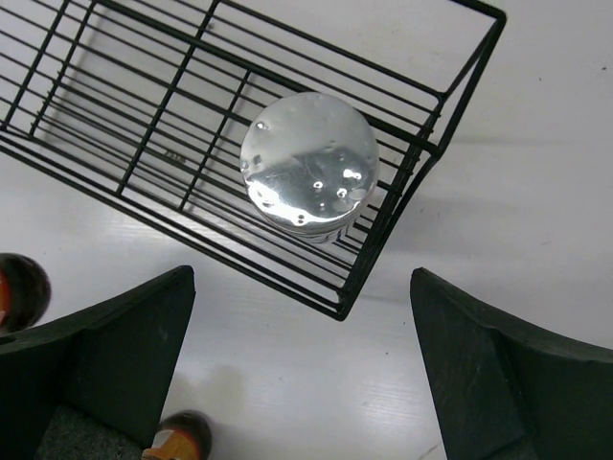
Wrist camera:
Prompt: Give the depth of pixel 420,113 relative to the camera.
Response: 0.437 m

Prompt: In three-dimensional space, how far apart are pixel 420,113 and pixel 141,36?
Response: 0.357 m

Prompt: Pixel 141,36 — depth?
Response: 0.464 m

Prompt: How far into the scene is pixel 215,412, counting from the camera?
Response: 0.436 m

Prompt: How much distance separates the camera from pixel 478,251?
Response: 0.427 m

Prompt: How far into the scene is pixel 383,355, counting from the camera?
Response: 0.428 m

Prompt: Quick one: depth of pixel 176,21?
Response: 0.459 m

